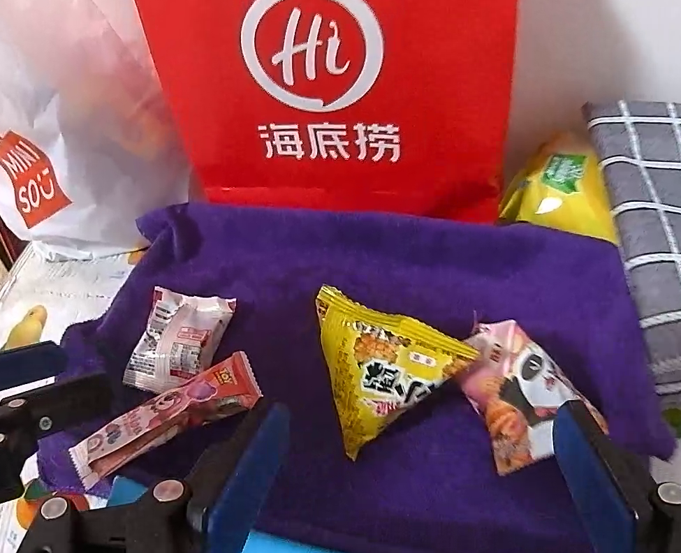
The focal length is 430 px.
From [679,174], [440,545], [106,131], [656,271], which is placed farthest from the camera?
[106,131]

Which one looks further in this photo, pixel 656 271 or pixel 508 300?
pixel 508 300

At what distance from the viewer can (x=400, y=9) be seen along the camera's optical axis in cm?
18.8

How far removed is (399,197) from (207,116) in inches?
5.68

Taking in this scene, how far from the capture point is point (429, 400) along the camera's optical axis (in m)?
0.230

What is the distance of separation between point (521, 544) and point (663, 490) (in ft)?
0.472

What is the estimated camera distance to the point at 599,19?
9.55 inches

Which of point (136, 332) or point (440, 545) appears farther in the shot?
point (136, 332)

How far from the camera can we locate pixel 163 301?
29.0 centimetres

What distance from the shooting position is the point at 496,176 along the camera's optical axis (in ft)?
0.847

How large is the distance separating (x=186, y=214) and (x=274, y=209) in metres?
0.077

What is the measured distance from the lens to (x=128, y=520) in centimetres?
6.3

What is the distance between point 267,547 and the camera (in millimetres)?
142

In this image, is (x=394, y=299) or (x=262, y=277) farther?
(x=262, y=277)

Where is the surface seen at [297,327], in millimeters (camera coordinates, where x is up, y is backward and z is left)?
(-33, -278, 28)

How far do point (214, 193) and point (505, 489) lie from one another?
0.287 m

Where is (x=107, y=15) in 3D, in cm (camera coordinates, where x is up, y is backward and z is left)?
(25.0, -31.9, 24.0)

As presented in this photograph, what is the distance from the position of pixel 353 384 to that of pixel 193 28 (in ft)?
0.728

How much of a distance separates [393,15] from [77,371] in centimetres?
28.0

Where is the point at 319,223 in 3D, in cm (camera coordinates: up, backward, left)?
(3.7, -30.3, 1.5)

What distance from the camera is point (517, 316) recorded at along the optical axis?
254 mm

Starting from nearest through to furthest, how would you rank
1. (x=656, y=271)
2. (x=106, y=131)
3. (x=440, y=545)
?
1. (x=440, y=545)
2. (x=656, y=271)
3. (x=106, y=131)

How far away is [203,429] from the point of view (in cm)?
23.7
